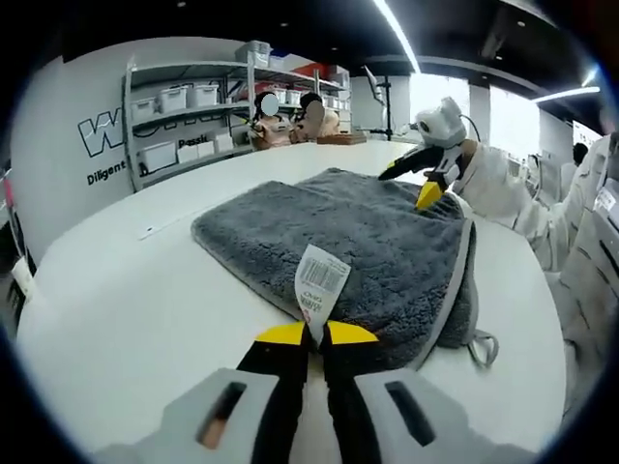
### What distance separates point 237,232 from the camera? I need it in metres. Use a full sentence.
Seen from the camera, point 237,232 lies at a depth of 0.223 m.

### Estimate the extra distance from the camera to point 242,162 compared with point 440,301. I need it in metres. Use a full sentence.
With point 440,301 set to zero depth, point 242,162 sits at 0.720 m.

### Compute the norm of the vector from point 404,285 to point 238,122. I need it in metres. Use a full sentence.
In the real scene, point 404,285 and point 238,122 are separated by 3.263 m, point to point.

